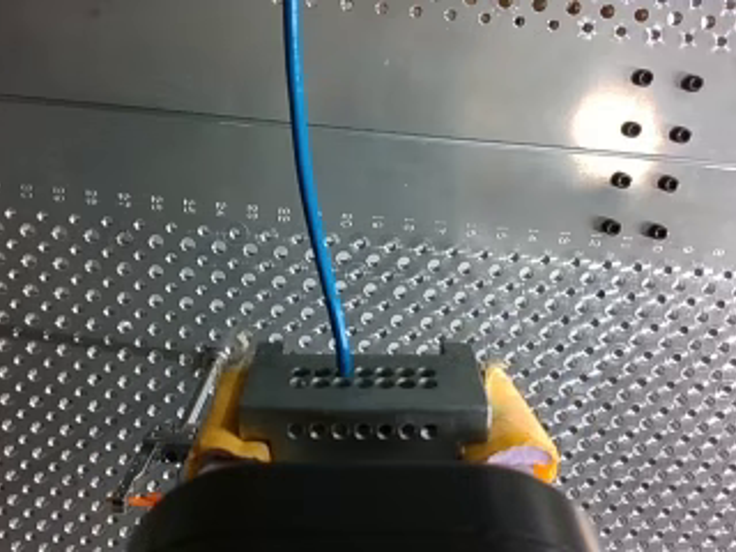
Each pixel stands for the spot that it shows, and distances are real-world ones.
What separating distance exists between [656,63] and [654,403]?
22.5 centimetres

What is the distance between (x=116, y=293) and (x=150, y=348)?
43mm

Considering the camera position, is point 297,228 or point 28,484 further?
point 28,484

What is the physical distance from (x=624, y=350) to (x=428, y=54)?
9.23 inches

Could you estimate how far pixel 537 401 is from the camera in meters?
0.480

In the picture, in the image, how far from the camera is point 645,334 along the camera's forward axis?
46.8 cm

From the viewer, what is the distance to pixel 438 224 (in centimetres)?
44.2

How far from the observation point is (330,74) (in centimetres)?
41.4

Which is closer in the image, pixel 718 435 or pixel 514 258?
pixel 514 258

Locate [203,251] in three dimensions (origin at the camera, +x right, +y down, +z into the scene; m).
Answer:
(-0.105, -0.015, 0.442)

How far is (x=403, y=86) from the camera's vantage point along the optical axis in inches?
16.43

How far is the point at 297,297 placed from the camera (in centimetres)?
45.6

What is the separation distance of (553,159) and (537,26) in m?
0.078

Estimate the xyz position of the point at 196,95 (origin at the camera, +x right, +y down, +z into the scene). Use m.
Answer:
(-0.102, -0.108, 0.415)

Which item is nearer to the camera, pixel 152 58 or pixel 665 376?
pixel 152 58

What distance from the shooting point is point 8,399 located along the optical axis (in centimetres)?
46.9

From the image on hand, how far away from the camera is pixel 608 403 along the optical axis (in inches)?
18.98
